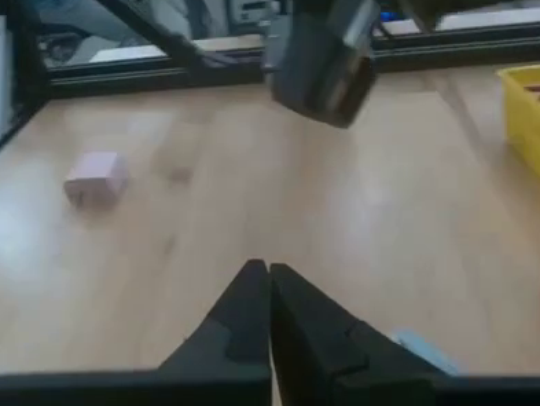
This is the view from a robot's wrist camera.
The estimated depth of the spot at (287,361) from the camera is 82 mm.
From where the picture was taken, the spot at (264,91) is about 519 mm away.
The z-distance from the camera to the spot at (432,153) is 384 mm.
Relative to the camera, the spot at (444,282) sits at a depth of 271 mm.
